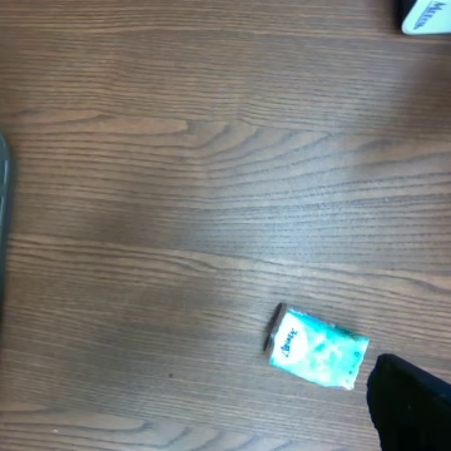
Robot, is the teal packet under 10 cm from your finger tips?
Nope
